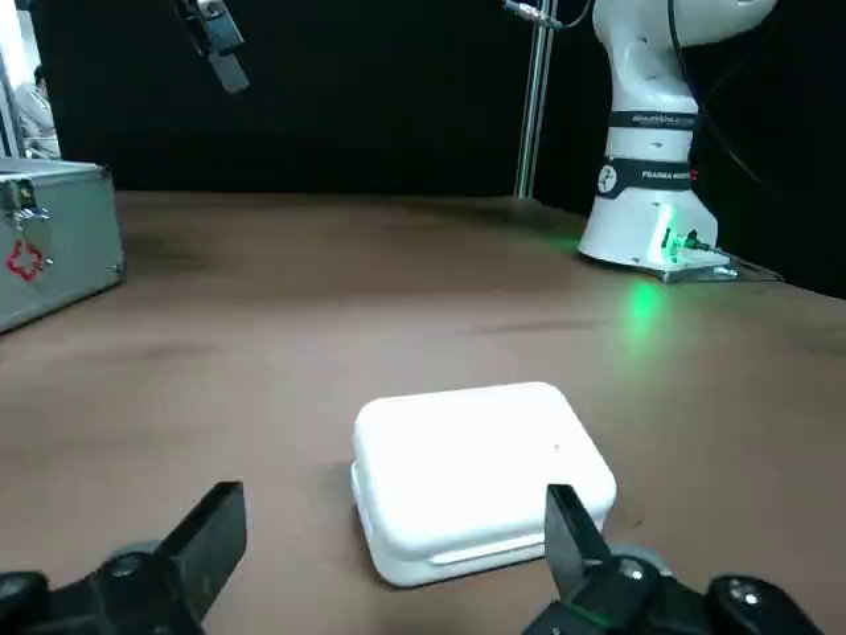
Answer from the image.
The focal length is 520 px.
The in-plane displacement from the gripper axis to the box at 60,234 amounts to 31 centimeters to the left and 9 centimeters up.
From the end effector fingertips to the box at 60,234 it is 44 centimeters.
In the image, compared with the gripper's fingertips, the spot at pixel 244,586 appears lower.
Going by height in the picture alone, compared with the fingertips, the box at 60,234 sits higher.
